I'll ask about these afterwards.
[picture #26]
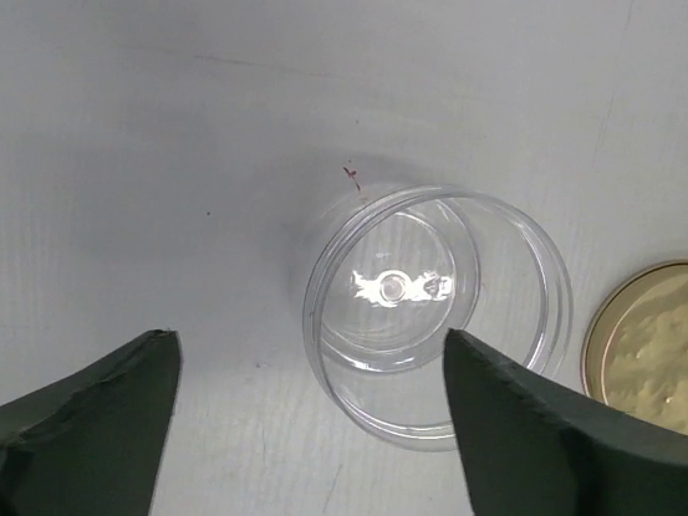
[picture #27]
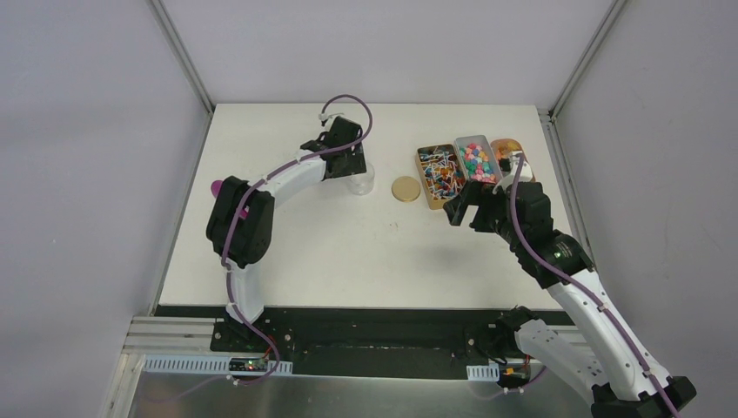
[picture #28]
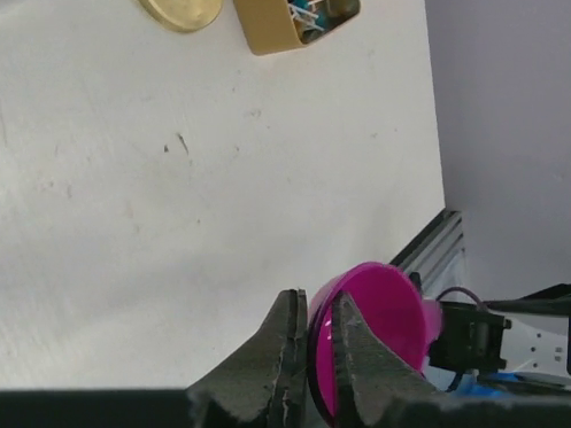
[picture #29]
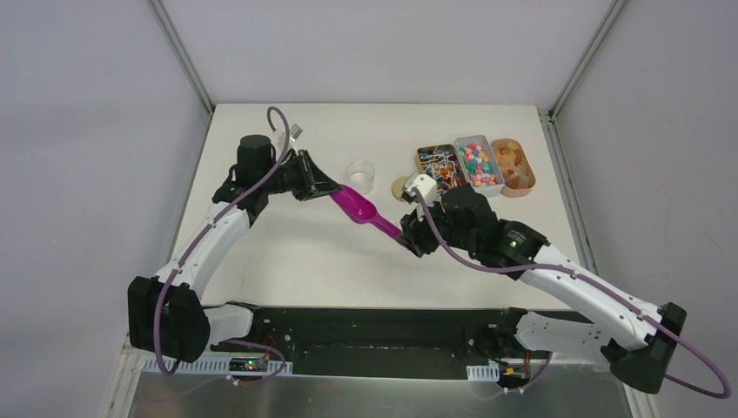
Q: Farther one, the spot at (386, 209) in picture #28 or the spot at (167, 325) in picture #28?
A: The spot at (386, 209) in picture #28.
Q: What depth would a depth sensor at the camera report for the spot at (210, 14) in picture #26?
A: ~0.194 m.
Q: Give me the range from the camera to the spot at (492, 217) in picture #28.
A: ~0.831 m.
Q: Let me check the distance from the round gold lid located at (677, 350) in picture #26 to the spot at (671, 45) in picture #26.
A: ~0.126 m.
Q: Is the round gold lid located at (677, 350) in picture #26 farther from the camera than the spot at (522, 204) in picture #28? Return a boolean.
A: False
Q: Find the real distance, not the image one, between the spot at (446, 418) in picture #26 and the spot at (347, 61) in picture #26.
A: ~0.152 m.
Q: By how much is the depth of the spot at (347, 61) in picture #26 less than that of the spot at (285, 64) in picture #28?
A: 0.260 m.
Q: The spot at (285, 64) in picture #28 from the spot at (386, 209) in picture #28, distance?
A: ~0.255 m.
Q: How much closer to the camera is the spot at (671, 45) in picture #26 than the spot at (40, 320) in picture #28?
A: 0.065 m.
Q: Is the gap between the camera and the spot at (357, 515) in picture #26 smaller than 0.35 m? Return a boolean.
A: True
